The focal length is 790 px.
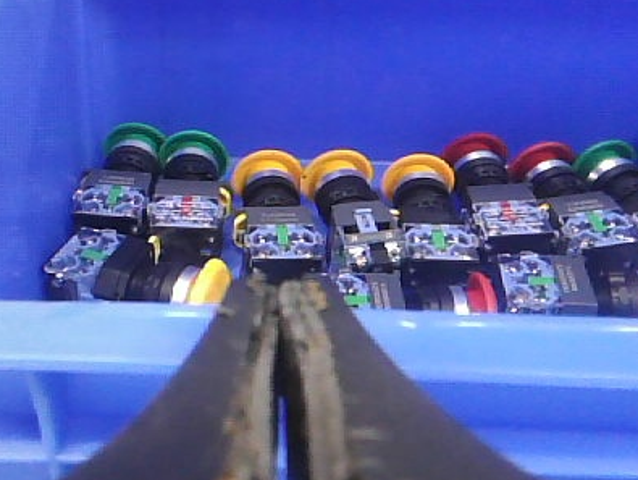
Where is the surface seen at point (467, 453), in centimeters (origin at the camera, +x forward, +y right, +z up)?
(7.2, 1.3, -1.8)

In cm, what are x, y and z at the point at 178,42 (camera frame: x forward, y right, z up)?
(41.4, -7.5, 10.5)

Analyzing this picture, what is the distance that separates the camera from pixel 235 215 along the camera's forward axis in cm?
40.3

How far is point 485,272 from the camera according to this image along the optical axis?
0.378 m

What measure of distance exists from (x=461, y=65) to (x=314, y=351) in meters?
0.362

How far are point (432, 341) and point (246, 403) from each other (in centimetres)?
6.2

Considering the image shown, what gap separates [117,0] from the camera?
39.8 cm

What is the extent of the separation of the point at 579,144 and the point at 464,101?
2.89 inches

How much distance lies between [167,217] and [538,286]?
169 millimetres

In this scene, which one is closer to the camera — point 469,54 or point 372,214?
point 372,214

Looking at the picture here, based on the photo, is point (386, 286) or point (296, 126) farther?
point (296, 126)

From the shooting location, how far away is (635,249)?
37.4 centimetres

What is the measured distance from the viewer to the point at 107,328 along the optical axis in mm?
132

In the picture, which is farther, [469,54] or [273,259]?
[469,54]

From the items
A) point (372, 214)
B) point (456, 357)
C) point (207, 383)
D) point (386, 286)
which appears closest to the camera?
point (207, 383)

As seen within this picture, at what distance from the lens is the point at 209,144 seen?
42.0 cm

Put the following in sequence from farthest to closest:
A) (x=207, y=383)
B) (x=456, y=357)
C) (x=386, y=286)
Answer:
(x=386, y=286) → (x=456, y=357) → (x=207, y=383)

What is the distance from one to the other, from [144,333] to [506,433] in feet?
0.223

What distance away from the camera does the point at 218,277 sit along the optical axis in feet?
1.106

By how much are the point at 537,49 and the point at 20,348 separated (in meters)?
0.360

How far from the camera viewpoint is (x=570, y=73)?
0.435m

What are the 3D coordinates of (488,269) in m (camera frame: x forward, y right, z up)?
(0.379, 0.078, -0.013)

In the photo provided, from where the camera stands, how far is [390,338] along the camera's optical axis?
13.7 centimetres
